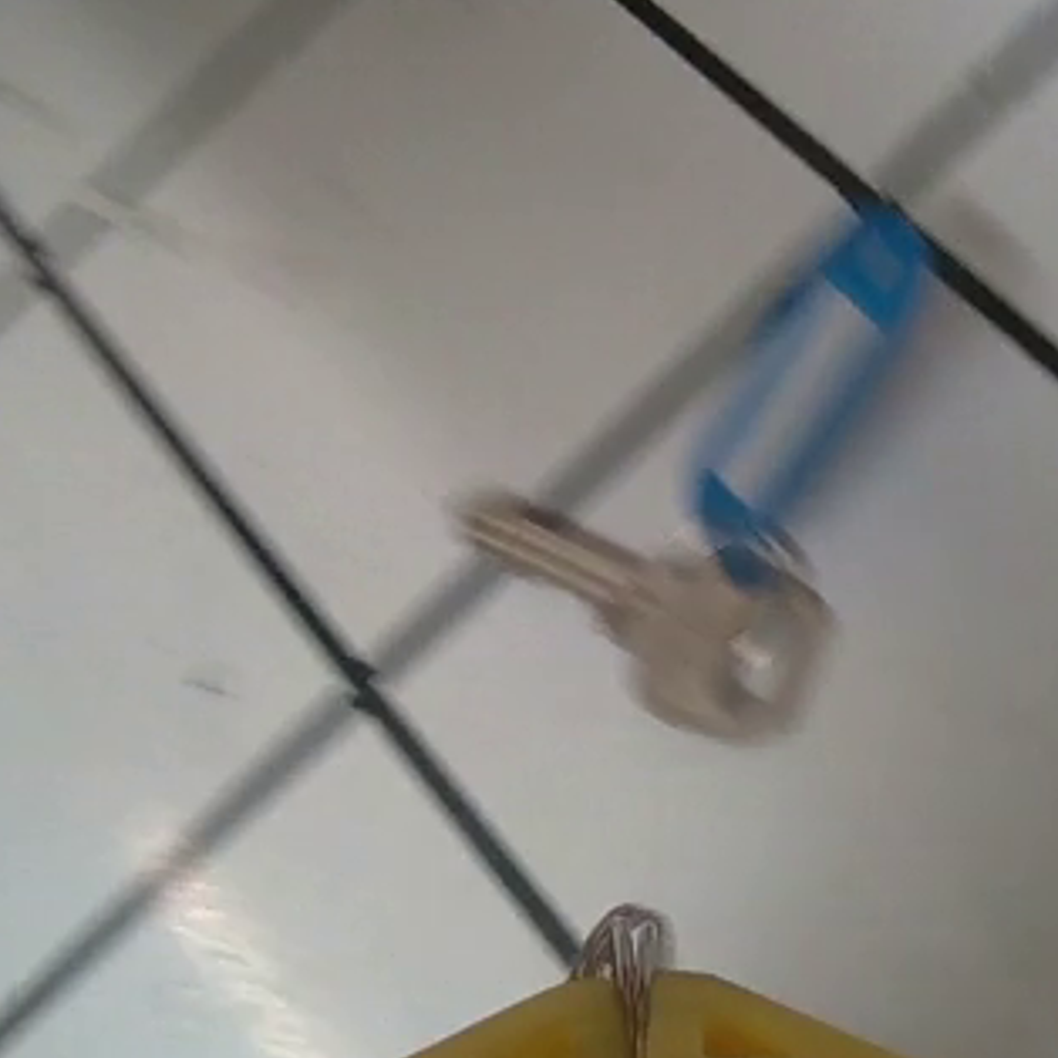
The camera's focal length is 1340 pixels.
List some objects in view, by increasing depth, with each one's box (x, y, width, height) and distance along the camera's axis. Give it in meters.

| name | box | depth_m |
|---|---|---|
| blue key tag | [691, 206, 242, 377] | 0.176 |
| silver key | [458, 492, 374, 249] | 0.179 |

